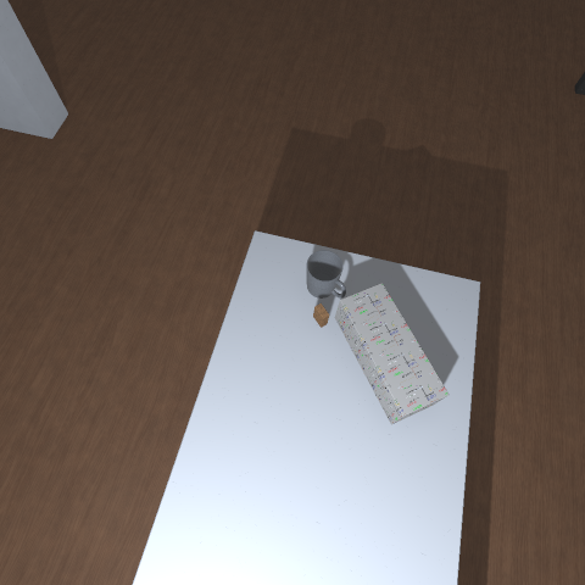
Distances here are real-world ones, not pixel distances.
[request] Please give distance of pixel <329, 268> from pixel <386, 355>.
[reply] Approx. 255 mm.
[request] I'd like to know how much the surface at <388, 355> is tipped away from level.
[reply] Approx. 0 deg.
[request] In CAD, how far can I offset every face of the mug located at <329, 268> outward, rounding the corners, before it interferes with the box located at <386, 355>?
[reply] Approx. 21 mm.
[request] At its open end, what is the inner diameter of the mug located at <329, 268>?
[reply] Approx. 74 mm.
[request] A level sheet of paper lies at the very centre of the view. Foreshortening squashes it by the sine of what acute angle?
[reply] Approx. 64 deg.
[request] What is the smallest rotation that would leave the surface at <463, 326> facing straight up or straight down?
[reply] Approx. 0 deg.
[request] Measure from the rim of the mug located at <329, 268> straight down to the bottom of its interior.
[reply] Approx. 94 mm.
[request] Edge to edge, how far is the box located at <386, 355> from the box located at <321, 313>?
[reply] Approx. 23 mm.
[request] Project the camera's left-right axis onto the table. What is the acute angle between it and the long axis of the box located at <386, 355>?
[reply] Approx. 66 deg.
